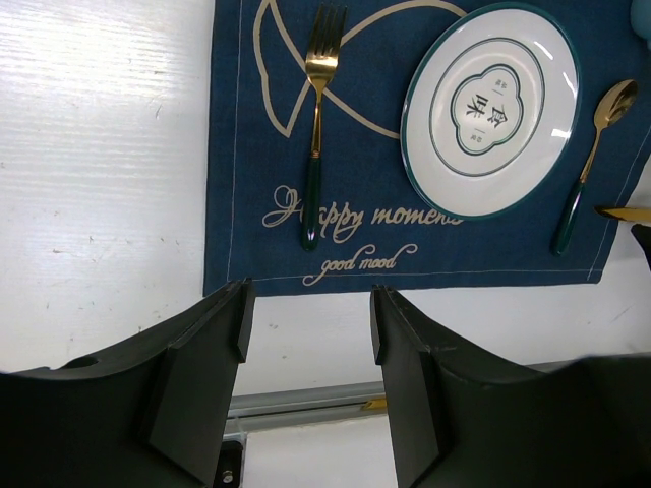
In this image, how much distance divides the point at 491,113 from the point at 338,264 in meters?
0.19

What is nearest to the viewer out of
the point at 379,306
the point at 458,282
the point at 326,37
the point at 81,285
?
the point at 379,306

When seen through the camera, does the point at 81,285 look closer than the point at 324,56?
No

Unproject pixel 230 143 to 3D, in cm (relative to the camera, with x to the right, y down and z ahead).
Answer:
(-7.2, -7.9, 30.4)

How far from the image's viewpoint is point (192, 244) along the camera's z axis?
0.33 m

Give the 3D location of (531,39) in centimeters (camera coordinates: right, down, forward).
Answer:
(17.3, -17.5, 33.2)

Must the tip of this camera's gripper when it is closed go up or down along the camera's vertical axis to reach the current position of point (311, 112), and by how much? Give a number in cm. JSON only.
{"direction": "up", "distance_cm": 12.2}

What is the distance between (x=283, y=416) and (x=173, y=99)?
33.6 centimetres

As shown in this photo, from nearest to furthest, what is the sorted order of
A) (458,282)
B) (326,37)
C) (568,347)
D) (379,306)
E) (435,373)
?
(435,373) → (379,306) → (326,37) → (458,282) → (568,347)

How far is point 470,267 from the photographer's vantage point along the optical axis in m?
0.42

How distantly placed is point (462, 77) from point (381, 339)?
11.00 inches

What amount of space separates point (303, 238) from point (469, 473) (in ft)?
0.97

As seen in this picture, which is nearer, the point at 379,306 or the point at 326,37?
the point at 379,306

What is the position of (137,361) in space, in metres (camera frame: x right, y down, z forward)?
(-0.036, 0.022, 0.076)

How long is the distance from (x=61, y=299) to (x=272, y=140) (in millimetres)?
211

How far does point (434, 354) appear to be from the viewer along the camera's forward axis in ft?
0.26

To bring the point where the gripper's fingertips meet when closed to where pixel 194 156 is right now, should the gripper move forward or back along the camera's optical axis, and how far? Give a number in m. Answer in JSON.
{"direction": "forward", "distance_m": 0.152}

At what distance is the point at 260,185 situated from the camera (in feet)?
1.06

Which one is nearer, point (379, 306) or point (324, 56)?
point (379, 306)

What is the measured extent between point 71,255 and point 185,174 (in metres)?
0.11

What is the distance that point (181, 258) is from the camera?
0.33m

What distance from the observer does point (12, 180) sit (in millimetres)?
274

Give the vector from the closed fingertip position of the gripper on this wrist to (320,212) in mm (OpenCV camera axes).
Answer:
(2, -47, 200)

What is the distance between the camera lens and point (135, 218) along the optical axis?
1.010 feet

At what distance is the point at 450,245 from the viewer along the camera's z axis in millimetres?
404

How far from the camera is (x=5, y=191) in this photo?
0.904 ft

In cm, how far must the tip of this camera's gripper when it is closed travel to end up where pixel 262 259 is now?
20.7
